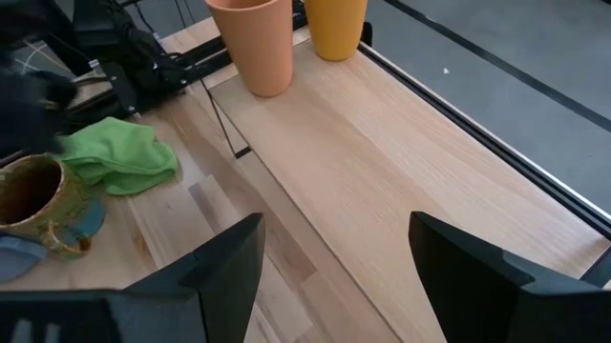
Q1. Tell me where the brown mug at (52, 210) is, measured from the fingertips: x, y, z in centimeters, camera axes x forward, y left, z up.
A1. (26.9, 33.1, -2.9)

Q2. How far and in which direction is the tan cup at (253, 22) from the gripper's fingertips? Give it as x, y, z in centimeters using camera axes x forward, y left, z up.
A2. (18.2, 6.6, 15.9)

Q3. Please determine the vector pointing from the gripper's fingertips to the handle, with components in centimeters along the camera axes (x forward, y left, z up).
A3. (28.0, 31.5, -8.3)

